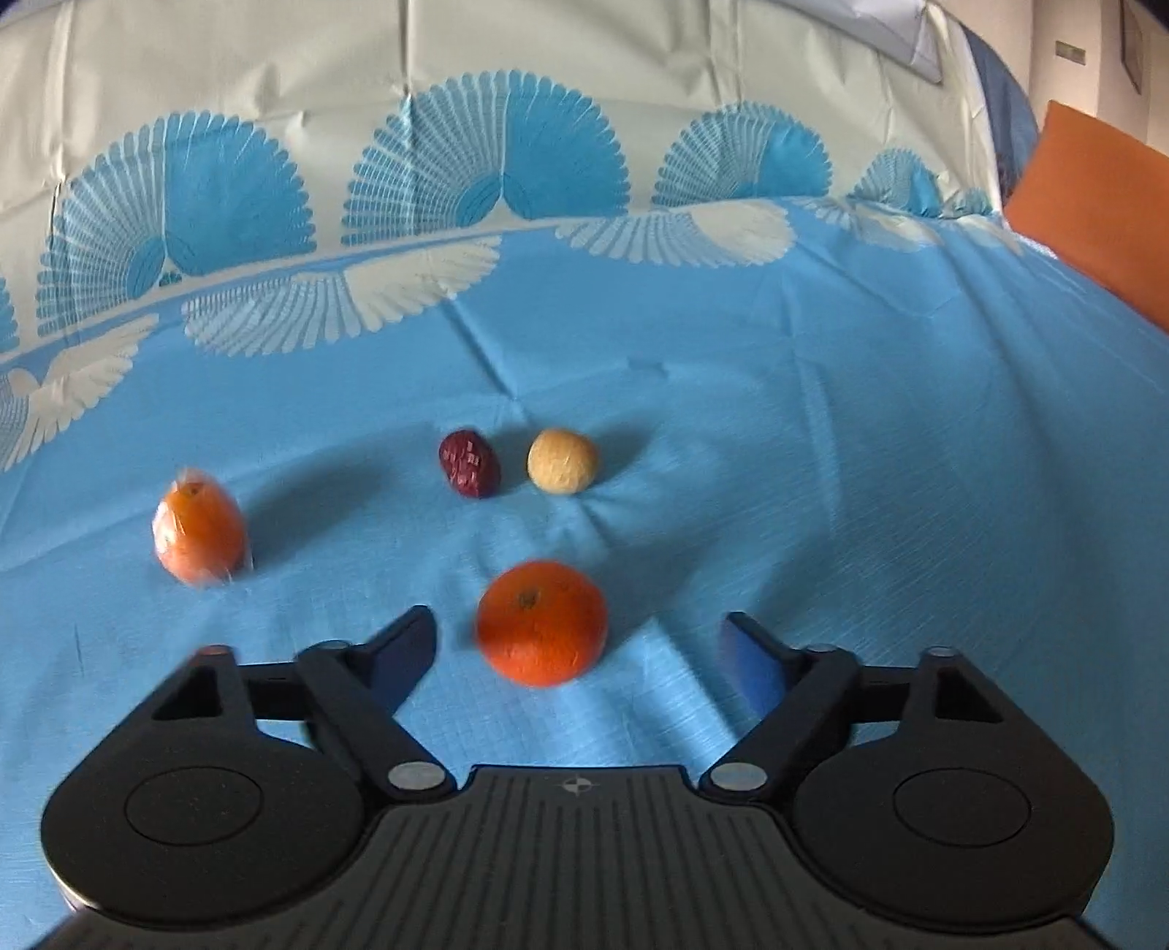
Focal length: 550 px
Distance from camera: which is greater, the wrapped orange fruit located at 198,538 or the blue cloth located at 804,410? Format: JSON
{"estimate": "blue cloth"}

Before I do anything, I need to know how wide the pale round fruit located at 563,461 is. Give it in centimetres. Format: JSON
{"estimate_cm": 2.7}

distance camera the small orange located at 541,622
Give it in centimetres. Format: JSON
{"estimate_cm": 13.7}

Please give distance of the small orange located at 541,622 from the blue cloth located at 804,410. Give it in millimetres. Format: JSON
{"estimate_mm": 177}

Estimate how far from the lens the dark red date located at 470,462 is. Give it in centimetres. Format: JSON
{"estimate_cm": 20.5}

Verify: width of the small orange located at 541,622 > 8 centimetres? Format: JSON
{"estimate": false}

